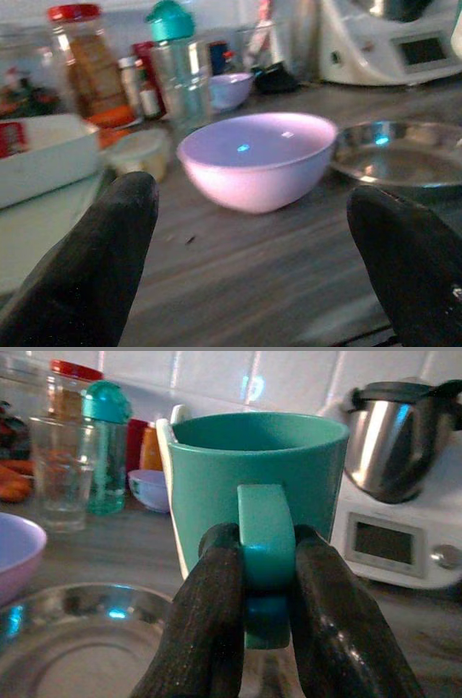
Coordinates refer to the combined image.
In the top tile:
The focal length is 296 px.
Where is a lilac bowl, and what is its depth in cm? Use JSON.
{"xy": [256, 158], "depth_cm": 31.9}
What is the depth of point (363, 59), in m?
0.583
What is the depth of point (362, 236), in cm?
9.1
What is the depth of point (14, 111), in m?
0.547
